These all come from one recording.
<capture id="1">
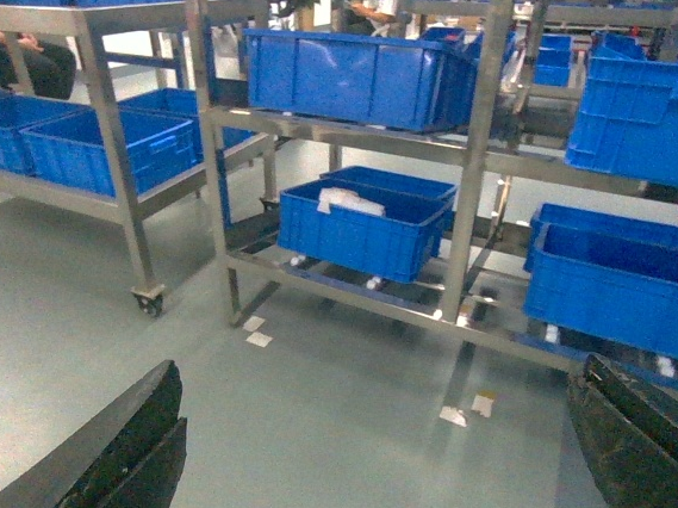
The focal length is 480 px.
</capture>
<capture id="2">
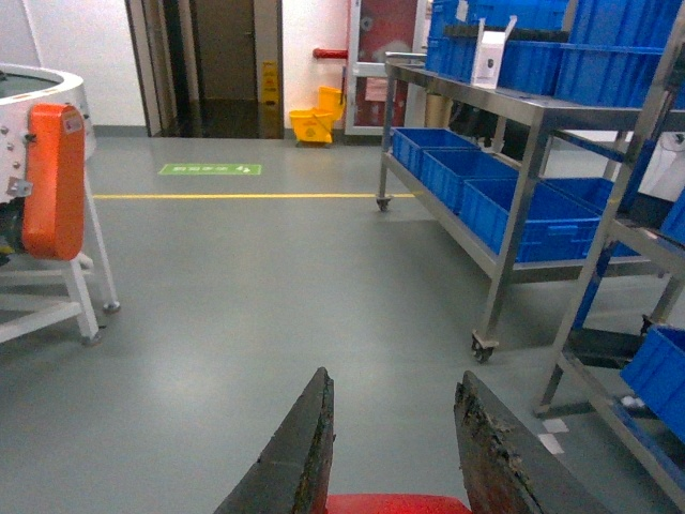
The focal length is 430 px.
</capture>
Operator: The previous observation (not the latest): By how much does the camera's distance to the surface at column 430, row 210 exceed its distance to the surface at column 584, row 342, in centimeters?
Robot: That's about 26.6 centimetres.
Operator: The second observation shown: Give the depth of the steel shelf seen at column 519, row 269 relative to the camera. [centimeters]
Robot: 139.6 centimetres or so.
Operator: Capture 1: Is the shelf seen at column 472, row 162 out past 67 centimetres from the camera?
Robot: Yes.
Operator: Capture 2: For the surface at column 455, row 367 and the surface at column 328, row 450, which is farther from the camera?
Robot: The surface at column 455, row 367.
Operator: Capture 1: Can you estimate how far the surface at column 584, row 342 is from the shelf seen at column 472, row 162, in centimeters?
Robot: The distance is about 60.7 centimetres.
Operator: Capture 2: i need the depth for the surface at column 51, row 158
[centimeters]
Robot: Depth: 117.9 centimetres.
